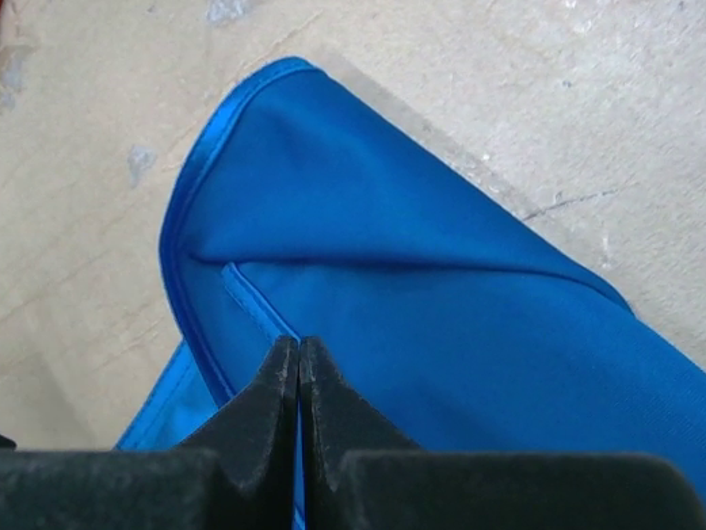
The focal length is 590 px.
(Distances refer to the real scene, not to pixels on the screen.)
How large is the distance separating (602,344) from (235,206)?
114 millimetres

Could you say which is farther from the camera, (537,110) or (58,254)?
(58,254)

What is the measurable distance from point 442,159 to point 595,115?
0.043 metres

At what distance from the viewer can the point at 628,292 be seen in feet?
0.515

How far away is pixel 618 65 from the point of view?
16.5 cm

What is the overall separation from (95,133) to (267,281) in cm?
12.3

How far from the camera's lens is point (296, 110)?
0.582 feet

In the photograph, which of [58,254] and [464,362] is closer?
[464,362]

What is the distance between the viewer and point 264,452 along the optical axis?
7.5 cm

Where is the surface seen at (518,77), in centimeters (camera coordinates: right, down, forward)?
(4.7, -5.4, 17.6)

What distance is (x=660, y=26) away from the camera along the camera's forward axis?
0.161 metres

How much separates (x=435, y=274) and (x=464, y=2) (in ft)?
0.283

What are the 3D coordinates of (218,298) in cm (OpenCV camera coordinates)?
(-4.5, 1.1, 19.5)

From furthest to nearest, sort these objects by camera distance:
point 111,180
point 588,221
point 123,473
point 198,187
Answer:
1. point 111,180
2. point 198,187
3. point 588,221
4. point 123,473

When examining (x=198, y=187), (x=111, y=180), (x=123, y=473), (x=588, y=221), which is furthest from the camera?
(x=111, y=180)

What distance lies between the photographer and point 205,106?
0.744 ft

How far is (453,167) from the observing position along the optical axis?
181 millimetres

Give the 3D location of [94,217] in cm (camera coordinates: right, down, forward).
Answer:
(-11.2, -2.1, 24.7)

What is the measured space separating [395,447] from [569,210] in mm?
109

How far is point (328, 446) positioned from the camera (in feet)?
0.257

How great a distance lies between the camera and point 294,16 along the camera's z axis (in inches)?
8.40

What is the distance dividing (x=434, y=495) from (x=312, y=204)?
0.150m

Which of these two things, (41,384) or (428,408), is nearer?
(428,408)
